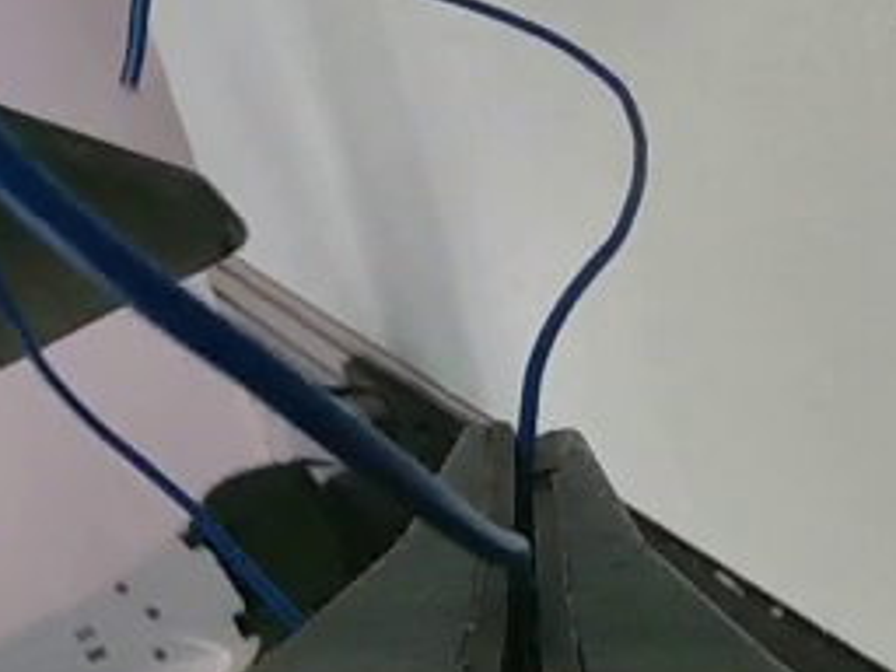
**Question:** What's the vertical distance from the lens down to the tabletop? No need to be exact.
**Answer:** 26 cm

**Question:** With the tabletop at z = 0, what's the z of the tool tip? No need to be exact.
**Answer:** 20 cm

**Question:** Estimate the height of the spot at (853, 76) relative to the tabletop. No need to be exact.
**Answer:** 0 cm

